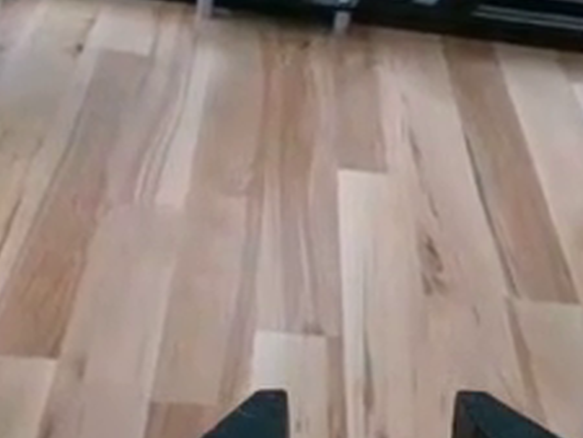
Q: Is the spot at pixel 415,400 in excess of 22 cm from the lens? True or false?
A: True
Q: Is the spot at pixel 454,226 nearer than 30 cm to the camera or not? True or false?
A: False
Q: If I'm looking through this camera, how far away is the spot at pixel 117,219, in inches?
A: 18.2
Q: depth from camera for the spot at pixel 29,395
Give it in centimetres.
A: 36.2
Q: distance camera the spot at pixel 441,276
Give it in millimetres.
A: 457
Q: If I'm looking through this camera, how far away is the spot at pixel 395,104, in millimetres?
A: 597
